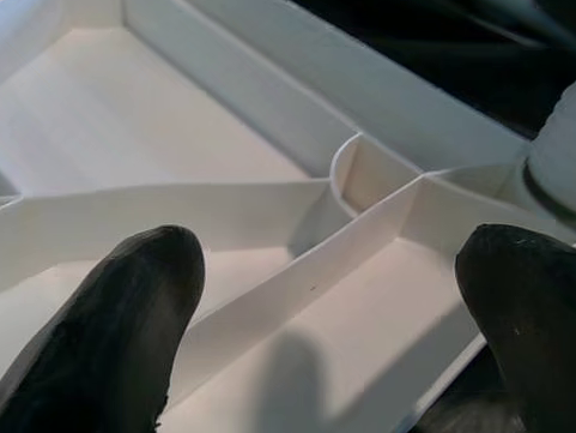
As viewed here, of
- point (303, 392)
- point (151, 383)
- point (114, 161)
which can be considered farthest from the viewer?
point (114, 161)

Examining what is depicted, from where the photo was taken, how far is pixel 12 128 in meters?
0.202

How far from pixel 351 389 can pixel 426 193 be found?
7.9 centimetres

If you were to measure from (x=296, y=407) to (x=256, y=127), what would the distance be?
13.0cm

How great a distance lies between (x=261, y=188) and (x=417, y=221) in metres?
0.061

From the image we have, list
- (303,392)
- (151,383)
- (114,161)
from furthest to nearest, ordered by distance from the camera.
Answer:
(114,161)
(303,392)
(151,383)

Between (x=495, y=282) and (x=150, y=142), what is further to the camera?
(x=150, y=142)

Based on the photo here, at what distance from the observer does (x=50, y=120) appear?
210 millimetres

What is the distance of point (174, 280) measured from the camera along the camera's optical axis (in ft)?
0.282

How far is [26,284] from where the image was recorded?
0.154 metres

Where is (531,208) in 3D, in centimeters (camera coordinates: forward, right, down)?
(18.1, 9.1, -0.3)

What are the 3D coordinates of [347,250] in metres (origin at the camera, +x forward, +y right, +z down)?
(0.170, 0.021, 0.012)

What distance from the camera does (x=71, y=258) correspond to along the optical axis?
162 mm

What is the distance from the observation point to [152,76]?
0.243 metres

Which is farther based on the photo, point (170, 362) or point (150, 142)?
point (150, 142)

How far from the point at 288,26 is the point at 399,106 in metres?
0.074

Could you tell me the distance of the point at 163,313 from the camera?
0.080 meters

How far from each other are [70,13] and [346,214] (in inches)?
7.24

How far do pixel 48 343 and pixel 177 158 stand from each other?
0.489 feet

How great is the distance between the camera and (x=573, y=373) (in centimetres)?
6.6

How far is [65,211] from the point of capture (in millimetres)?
159

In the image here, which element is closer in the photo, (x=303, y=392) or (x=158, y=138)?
(x=303, y=392)

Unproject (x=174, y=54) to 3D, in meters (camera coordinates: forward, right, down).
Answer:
(0.250, -0.058, -0.083)
